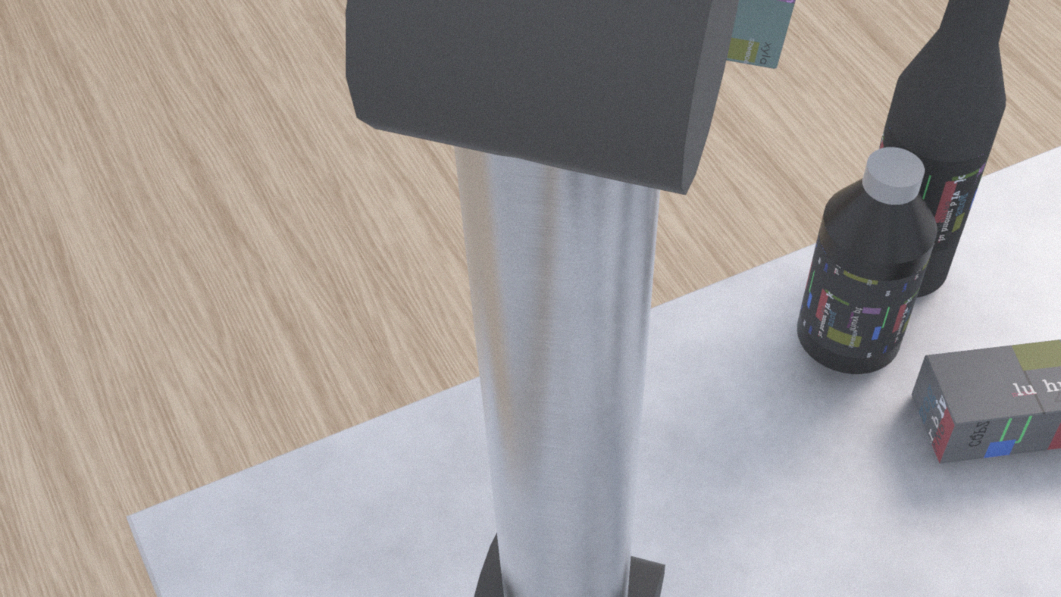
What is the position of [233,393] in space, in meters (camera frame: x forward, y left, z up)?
(1.853, 0.373, -0.120)

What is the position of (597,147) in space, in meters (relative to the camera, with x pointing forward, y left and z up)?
(0.300, -0.014, 0.031)

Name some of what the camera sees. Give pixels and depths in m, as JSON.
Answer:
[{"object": "bottle", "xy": [868, 266], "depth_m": 0.789}]

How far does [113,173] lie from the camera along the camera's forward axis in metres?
2.105

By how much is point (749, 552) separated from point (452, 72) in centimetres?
53.2

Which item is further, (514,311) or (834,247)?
(834,247)

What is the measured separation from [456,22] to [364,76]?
24 mm

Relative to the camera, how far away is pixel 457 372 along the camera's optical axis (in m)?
1.880

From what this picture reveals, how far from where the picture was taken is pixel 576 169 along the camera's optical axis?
1.042 ft

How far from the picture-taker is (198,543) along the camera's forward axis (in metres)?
0.777

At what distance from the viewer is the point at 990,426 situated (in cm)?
79.6

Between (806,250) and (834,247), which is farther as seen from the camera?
(806,250)

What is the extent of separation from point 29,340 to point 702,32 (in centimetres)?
176.3

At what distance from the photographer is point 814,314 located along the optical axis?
84.3 cm

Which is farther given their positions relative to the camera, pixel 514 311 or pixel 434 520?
pixel 434 520

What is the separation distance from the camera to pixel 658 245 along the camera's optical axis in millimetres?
2030

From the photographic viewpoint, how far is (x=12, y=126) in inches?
85.24

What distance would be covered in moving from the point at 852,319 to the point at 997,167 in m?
1.423
